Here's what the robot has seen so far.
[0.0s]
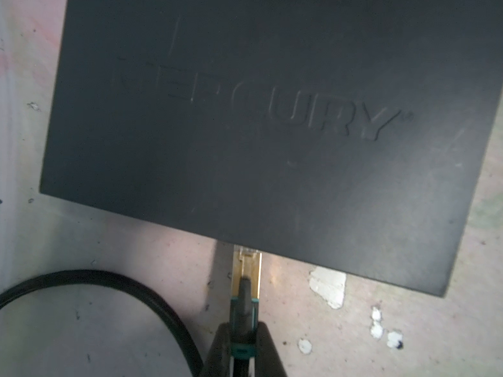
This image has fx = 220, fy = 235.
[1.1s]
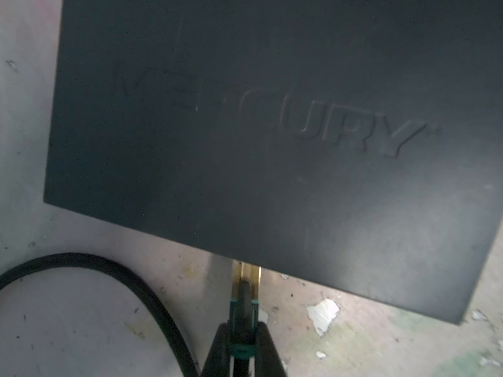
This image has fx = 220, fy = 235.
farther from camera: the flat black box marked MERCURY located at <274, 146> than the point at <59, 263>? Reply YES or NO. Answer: NO
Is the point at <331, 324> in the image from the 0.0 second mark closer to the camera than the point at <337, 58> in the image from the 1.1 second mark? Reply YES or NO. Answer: NO
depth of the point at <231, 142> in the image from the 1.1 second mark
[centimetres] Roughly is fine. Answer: 8 centimetres
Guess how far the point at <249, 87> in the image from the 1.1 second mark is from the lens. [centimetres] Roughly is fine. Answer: 8 centimetres
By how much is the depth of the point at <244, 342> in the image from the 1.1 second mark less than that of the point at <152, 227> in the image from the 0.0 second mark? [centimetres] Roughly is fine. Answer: 3 centimetres
